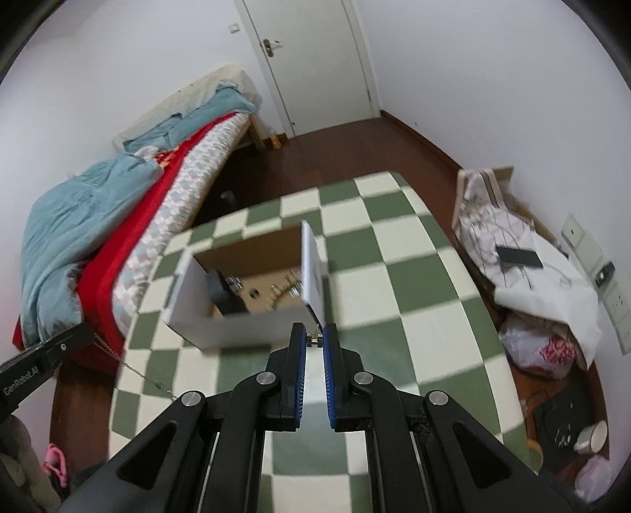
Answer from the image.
Question: Does the gap between the lens and the surface at x=461, y=319 exceed 0.09m?
Answer: Yes.

Question: Find the difference in distance from the camera, the phone near x=518, y=256 versus the box near x=236, y=323. Answer in meters.
Answer: 0.237m more distance.

Question: The surface at x=298, y=280 and the surface at x=197, y=221: which one is nearer to the camera?
Answer: The surface at x=298, y=280 is nearer the lens.

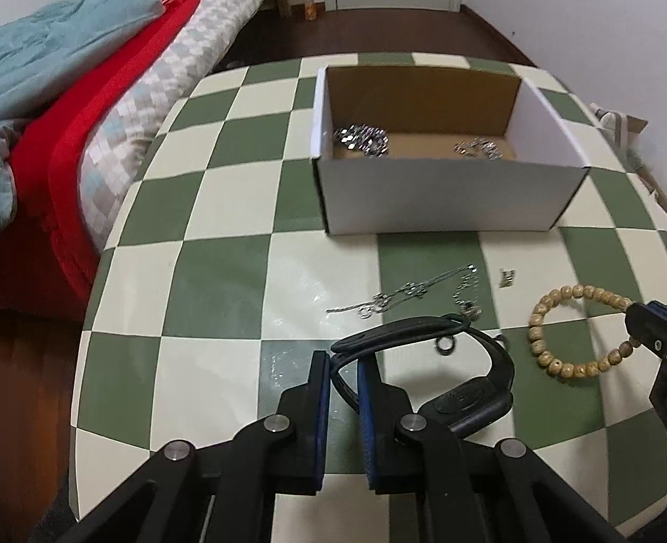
Question: Does the gap between the lens and the checkered table near x=212, y=285 exceed 0.27m?
Answer: No.

Question: Find the difference in distance from the camera, the surface at x=388, y=71 versus the surface at x=321, y=437. Answer in meters.
Answer: 0.137m more distance.

Question: The white cardboard box near x=434, y=190 and the surface at x=590, y=202: which one is nearer to the camera?
Answer: The white cardboard box near x=434, y=190 is nearer the lens.

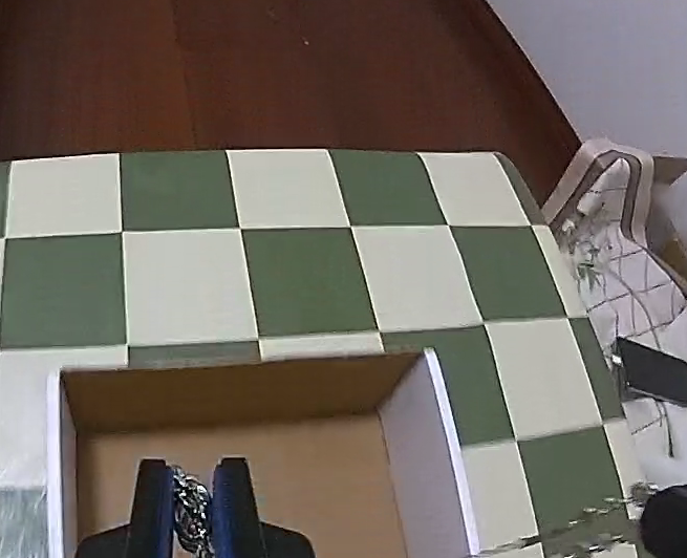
Question: Does the gap between the lens and the surface at x=517, y=64 exceed 3m?
Answer: No.

Question: Find the difference in distance from the camera, the surface at x=27, y=43 versus the surface at x=52, y=237. Answer in meters.
Answer: 0.691m more distance.

Question: The surface at x=281, y=123 and the open cardboard box near x=247, y=426: which one is nearer to the camera?
Answer: The open cardboard box near x=247, y=426 is nearer the lens.

